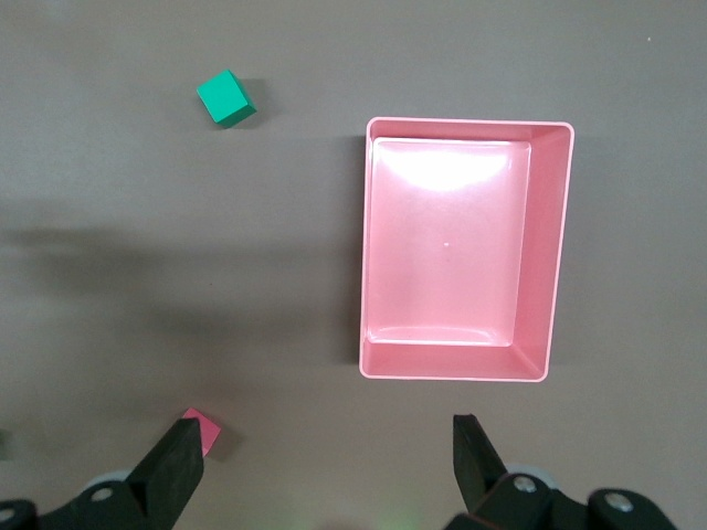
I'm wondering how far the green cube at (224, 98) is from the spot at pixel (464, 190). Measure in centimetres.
Roughly 34.0 cm.
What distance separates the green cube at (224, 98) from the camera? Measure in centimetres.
Roughly 53.8 cm.
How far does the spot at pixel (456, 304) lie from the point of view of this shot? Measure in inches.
Roughly 24.8 in.
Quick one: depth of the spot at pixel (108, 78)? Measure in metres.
Roughly 0.578 m.
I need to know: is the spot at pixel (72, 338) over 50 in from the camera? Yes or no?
No.
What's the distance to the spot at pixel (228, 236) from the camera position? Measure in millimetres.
Roughly 616 mm.
